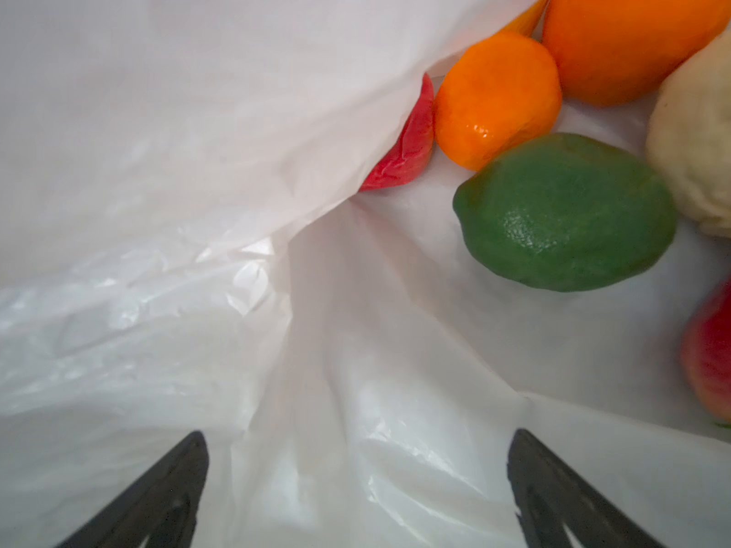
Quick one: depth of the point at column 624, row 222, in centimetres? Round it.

11 cm

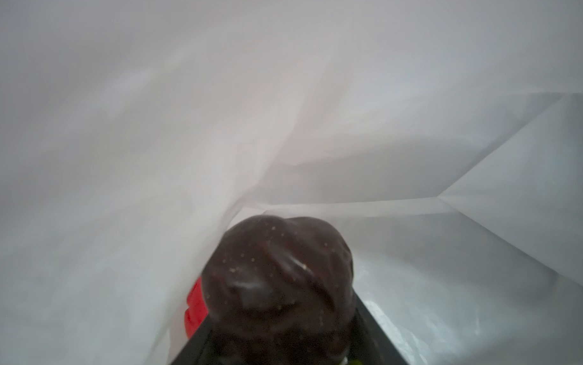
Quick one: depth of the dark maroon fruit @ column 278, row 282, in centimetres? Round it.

6 cm

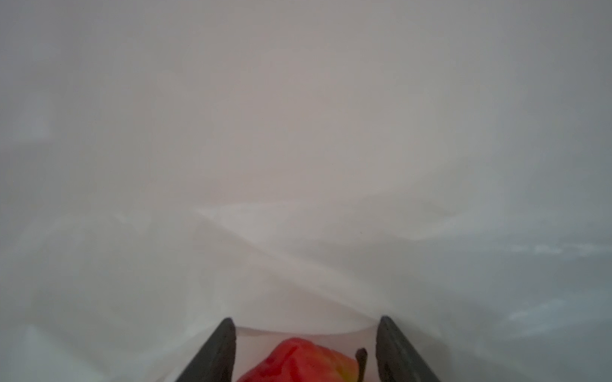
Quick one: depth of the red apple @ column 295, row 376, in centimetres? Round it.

8 cm

